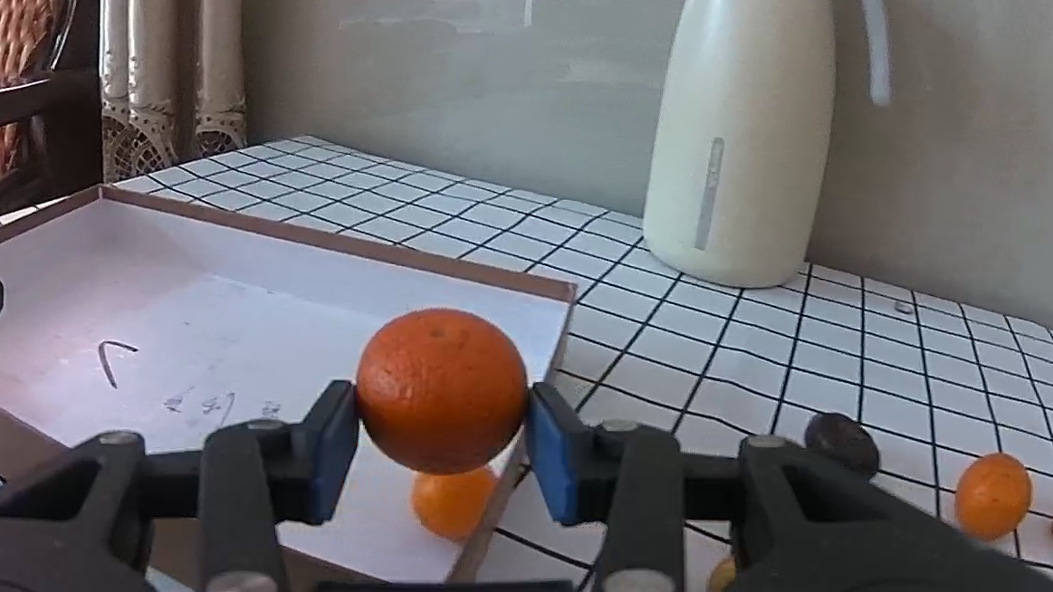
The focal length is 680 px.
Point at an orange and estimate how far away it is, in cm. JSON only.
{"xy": [441, 379], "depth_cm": 13.4}
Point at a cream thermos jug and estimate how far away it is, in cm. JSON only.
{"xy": [738, 163], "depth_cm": 42.1}
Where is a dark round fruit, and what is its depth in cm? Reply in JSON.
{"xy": [833, 436], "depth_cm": 25.6}
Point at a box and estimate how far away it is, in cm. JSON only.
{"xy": [175, 322], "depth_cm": 35.6}
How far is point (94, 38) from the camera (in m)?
0.805
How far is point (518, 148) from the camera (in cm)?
65.1
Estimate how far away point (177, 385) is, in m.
0.302
